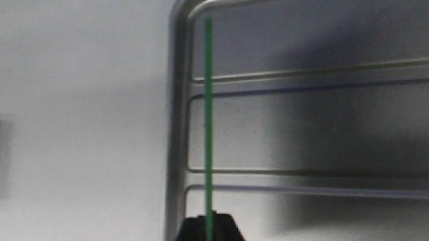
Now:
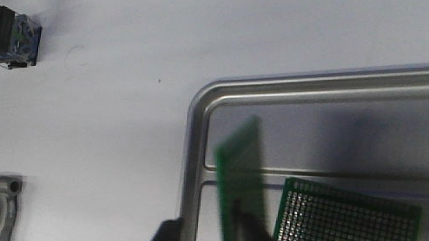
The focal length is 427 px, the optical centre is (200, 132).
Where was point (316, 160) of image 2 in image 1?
[313, 58]
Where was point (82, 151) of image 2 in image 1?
[58, 80]
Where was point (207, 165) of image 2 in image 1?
[194, 78]
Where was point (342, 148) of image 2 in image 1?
[341, 41]
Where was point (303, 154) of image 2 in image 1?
[298, 53]
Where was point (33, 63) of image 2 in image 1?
out of view
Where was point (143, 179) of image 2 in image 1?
[126, 101]
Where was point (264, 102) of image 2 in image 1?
[252, 1]
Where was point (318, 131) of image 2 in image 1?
[313, 25]
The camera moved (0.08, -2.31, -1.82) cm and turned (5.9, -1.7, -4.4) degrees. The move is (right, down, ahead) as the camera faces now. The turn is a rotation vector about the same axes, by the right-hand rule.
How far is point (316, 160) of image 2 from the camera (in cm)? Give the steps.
In image 1: (313, 58)
Lens distortion: small
Corrected for the turn = (313, 58) rotated by (-5.9, 1.7, 4.4) degrees = (329, 111)
Disparity in y = 111 − 160 = -49 px
Pixels from centre = 111 − 132 = -21 px
Depth = (focal length × move down − pixels from centre × move ahead) ÷ disparity = (427 × (-2.31) − (-21) × (-1.82)) ÷ (-49) = (-986.37 − 38.22) ÷ (-49) = -1024.59 ÷ (-49) = 20.9 cm
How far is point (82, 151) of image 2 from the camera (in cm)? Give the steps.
In image 1: (58, 80)
Lens distortion: small
Corrected for the turn = (58, 80) rotated by (-5.9, 1.7, 4.4) degrees = (76, 114)
Disparity in y = 114 − 151 = -37 px
Pixels from centre = 114 − 132 = -18 px
Depth = (focal length × move down − pixels from centre × move ahead) ÷ disparity = (427 × (-2.31) − (-18) × (-1.82)) ÷ (-37) = (-986.37 − 32.76) ÷ (-37) = -1019.13 ÷ (-37) = 27.5 cm
